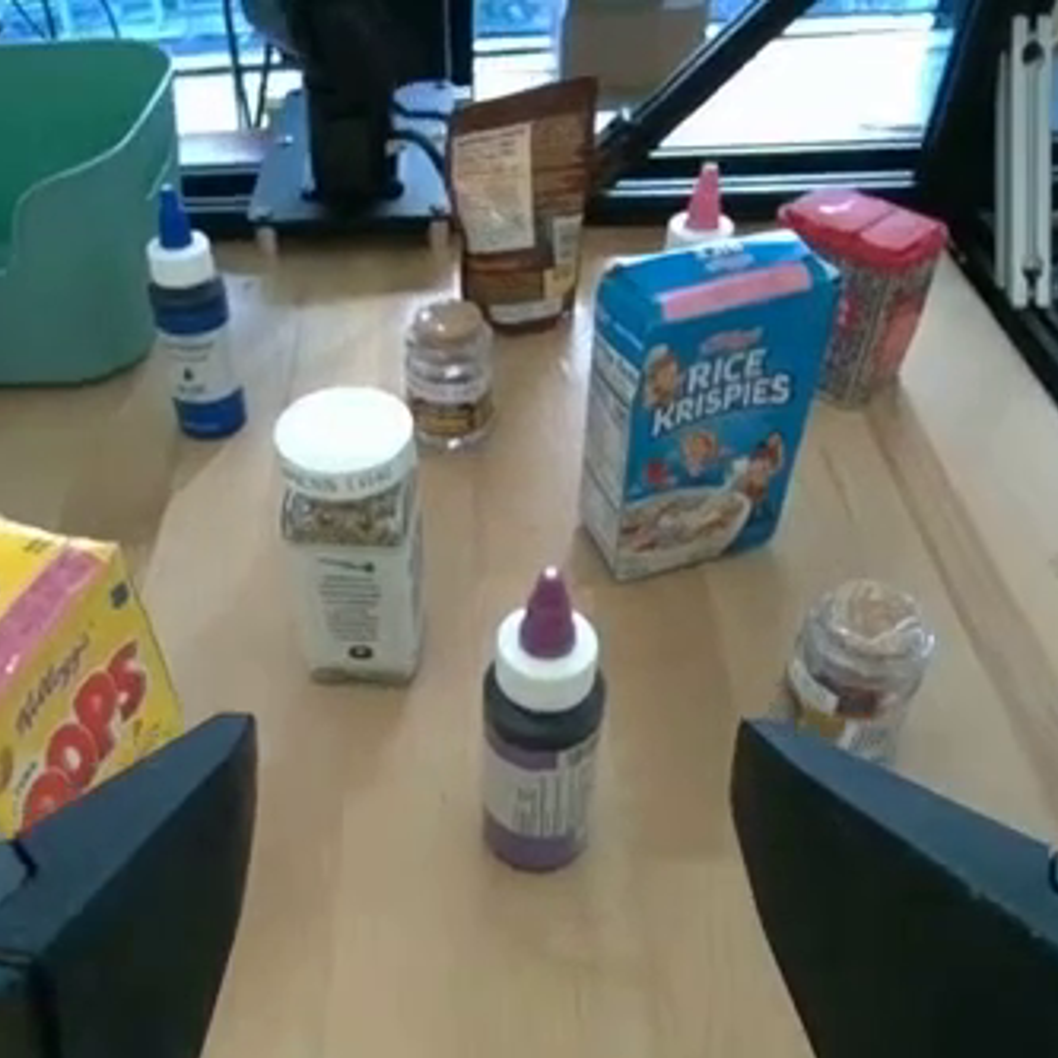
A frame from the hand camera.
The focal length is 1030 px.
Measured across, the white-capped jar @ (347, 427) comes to 4.4 cm.
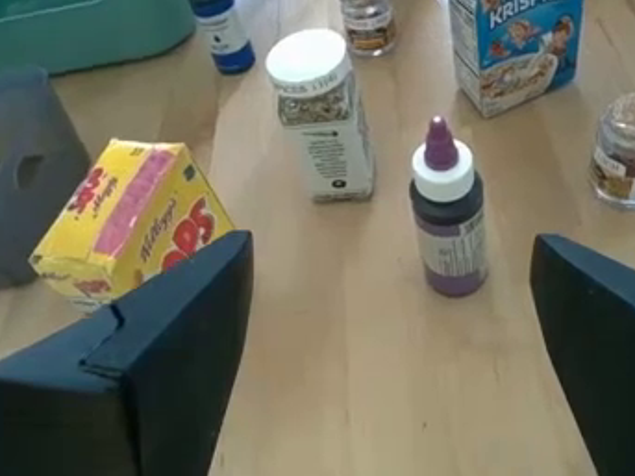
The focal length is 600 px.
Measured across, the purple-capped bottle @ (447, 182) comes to 3.2 cm.
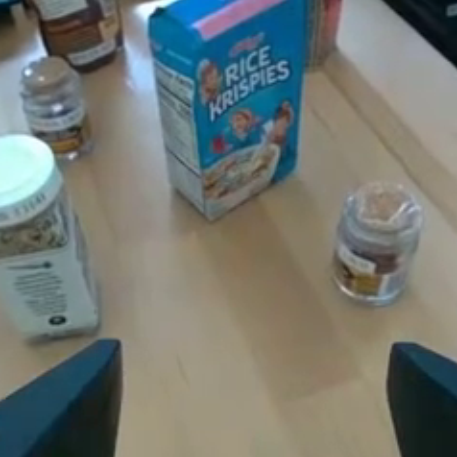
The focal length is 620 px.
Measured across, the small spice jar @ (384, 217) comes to 3.9 cm.
